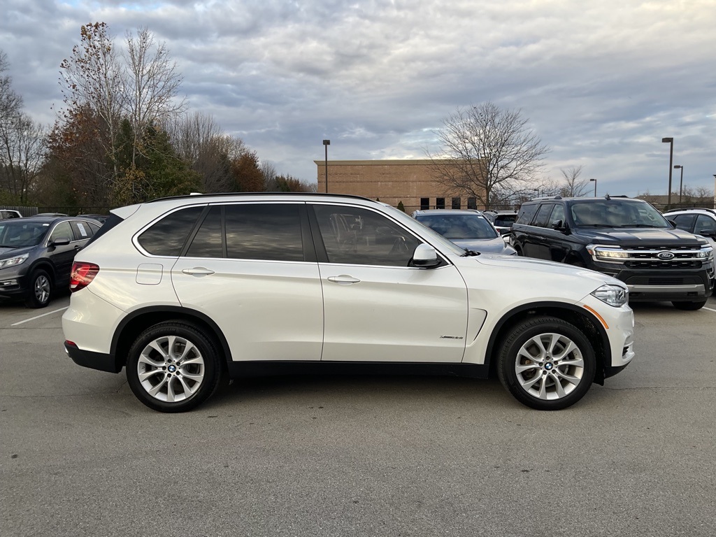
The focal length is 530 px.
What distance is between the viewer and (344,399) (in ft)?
15.5

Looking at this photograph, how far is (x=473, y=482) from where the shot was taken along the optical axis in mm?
3250

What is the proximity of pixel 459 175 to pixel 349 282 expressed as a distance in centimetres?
3144

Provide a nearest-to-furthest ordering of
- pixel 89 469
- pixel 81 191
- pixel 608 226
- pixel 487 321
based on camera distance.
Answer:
pixel 89 469, pixel 487 321, pixel 608 226, pixel 81 191

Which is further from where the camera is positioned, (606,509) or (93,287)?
(93,287)

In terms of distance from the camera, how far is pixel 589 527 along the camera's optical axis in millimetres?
2771

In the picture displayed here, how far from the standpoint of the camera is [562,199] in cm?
1016

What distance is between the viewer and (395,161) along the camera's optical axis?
57.2 metres

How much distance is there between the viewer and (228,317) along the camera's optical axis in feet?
14.0

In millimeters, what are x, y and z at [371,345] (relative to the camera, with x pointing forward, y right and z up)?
(4273, 111, -627)

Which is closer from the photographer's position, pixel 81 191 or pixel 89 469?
pixel 89 469

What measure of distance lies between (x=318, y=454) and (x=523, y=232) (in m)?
8.86

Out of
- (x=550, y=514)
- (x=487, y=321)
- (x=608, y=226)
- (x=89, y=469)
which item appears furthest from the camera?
(x=608, y=226)

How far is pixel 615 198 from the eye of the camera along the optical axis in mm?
9805

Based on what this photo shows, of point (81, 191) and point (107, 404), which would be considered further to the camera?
point (81, 191)

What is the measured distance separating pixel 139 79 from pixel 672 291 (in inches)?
1000

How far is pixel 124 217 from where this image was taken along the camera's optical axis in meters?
4.64

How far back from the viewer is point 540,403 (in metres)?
4.34

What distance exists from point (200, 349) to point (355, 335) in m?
1.28

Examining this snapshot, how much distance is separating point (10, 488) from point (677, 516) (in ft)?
12.7

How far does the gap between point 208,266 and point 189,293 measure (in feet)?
0.87

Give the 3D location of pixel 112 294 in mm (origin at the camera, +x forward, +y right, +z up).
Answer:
(4312, -2005, -209)

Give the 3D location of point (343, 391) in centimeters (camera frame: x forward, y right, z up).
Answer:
(496, -14, -116)
